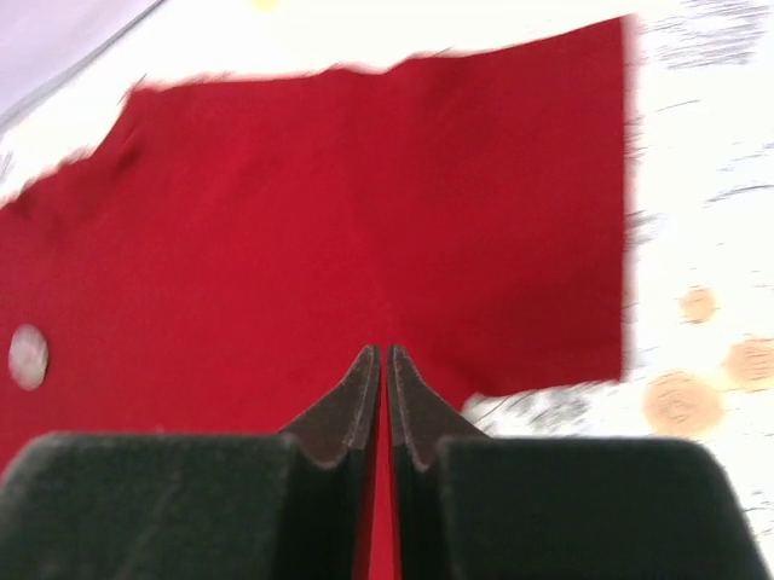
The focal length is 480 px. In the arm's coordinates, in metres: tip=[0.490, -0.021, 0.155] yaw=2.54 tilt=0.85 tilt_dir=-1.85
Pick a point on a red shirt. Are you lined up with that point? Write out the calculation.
Red shirt: pixel (250, 232)
Going straight down, the gripper lands at: (469, 310)
Offset right in the image ≈ -0.150 m
Offset up in the image ≈ 0.049 m
Image right, in the arm's axes = (cos(yaw), sin(yaw)) = (cos(2.54), sin(2.54)) = (-0.824, 0.566)
Image up, in the arm's axes = (-sin(yaw), cos(yaw)) = (-0.566, -0.824)
Move = offset right · image right + offset up · image up = -0.150 · (-0.824, 0.566) + 0.049 · (-0.566, -0.824) = (0.096, -0.125) m
New position = tip + move = (0.490, -0.021) + (0.096, -0.125) = (0.586, -0.146) m
Length of the move = √(0.096² + (-0.125)²) = 0.158 m
Lined up (within 0.02 m)? 0.158 ≥ 0.02, so no
